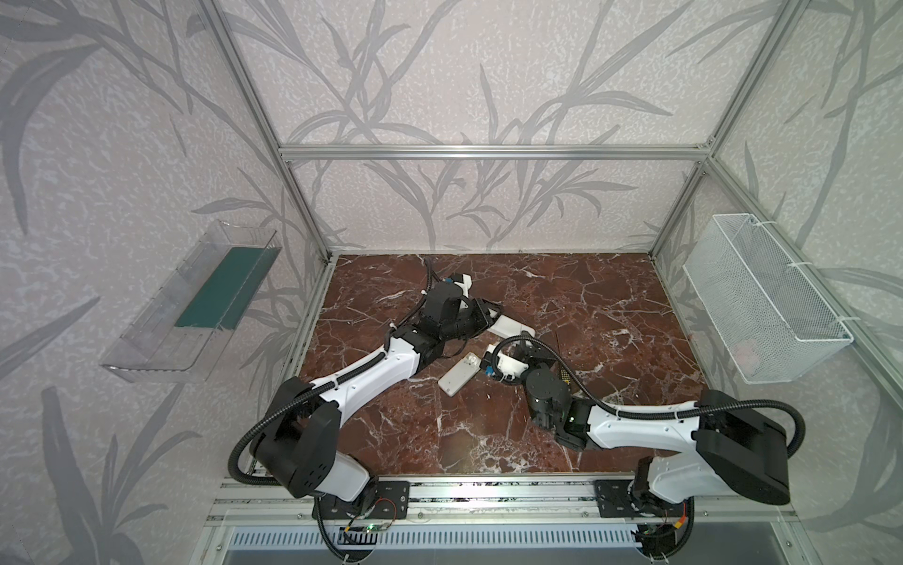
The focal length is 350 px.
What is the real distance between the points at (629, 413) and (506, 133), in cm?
76.2
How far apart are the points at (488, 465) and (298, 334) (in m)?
0.710
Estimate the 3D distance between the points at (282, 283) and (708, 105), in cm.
127.7
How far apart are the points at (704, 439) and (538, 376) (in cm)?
25.2
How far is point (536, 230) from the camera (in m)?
1.224
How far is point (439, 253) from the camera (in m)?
1.277
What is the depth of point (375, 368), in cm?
53.3
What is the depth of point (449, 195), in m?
1.117
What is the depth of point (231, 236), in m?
0.806
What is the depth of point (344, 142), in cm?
97.0
